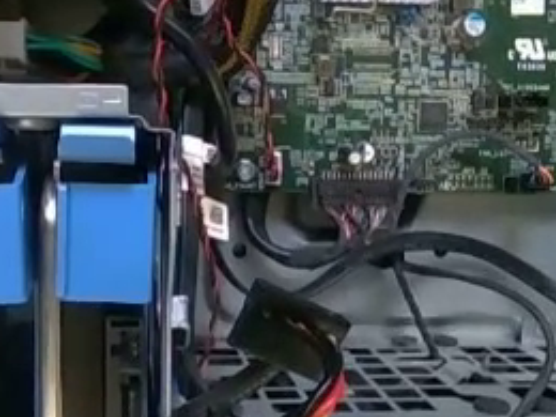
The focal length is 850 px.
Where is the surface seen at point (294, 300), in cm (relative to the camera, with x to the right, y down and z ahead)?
(0.3, 2.2, 20.3)

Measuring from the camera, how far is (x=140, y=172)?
0.610 ft

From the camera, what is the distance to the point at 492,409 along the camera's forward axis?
267 millimetres

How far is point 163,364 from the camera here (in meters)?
0.193

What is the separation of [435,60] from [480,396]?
4.98 inches

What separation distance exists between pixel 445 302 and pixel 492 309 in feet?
0.065

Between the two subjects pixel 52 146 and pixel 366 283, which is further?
pixel 366 283

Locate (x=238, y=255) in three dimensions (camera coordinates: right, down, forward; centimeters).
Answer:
(-1.6, 1.8, 33.4)

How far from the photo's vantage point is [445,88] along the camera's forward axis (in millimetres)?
333

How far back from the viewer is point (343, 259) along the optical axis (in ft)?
1.045

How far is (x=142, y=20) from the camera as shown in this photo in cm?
30.1

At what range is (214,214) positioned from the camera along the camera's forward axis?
284 mm

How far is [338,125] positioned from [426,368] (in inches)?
3.75

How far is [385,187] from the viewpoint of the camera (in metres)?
0.329

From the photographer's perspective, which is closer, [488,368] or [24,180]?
[24,180]

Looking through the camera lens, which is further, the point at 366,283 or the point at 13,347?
the point at 366,283

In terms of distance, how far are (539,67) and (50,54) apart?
19.4cm

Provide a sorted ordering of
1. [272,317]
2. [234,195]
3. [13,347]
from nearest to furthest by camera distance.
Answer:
[272,317] → [13,347] → [234,195]

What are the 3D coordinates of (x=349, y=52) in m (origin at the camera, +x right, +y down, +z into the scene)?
(0.026, -0.059, 0.324)

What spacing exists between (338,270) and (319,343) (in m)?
0.117

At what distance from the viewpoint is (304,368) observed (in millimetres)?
199

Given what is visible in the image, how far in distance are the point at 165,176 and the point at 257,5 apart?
0.090 m

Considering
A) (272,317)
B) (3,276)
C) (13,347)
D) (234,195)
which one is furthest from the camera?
(234,195)
